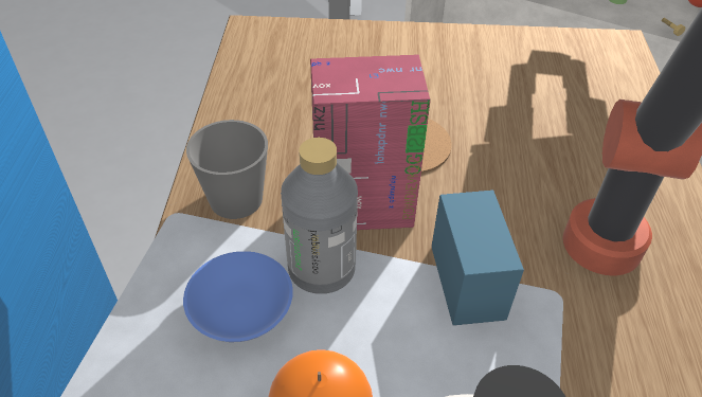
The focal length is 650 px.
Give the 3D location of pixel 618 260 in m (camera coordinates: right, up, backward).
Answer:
(0.246, -0.057, -0.604)

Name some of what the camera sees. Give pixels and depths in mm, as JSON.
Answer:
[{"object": "cup", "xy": [228, 156], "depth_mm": 681}, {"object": "bowl", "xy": [237, 296], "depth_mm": 597}, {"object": "bottle", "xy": [320, 219], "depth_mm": 530}, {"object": "block", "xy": [475, 257], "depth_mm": 542}]

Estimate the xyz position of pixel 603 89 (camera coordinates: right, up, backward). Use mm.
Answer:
(315, 136, -824)

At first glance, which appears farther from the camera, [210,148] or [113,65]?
[113,65]

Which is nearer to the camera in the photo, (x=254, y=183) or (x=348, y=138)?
(x=348, y=138)

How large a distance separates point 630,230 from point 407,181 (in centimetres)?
20.7

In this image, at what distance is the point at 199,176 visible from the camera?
2.043ft

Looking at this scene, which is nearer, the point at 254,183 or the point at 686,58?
the point at 686,58

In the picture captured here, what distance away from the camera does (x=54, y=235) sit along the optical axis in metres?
1.189

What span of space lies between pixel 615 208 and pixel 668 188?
164 mm

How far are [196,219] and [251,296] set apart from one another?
118 mm

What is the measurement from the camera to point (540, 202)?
69.0cm

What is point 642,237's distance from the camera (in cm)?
61.3

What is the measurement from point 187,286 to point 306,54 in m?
0.404

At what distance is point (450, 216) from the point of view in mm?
573

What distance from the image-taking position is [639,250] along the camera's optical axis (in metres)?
0.604

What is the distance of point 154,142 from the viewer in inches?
83.56

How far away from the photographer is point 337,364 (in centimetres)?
47.9
